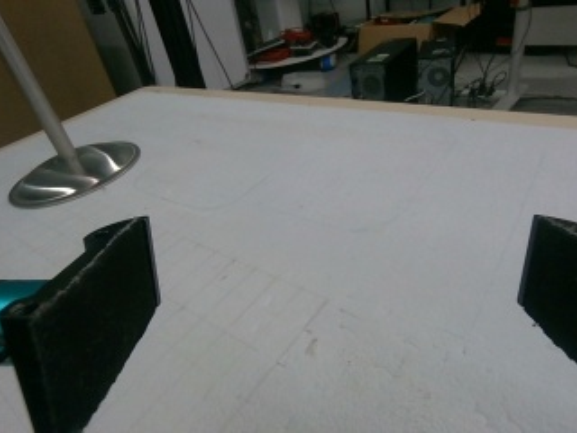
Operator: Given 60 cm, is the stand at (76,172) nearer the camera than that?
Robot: Yes
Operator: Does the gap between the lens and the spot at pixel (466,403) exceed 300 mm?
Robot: No
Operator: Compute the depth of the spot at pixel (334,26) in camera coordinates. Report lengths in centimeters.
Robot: 315.9 cm
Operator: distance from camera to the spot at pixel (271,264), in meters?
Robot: 0.263 m
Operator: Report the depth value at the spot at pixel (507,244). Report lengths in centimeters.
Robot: 23.6 cm
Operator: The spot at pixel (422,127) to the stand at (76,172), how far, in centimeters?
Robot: 37.9 cm
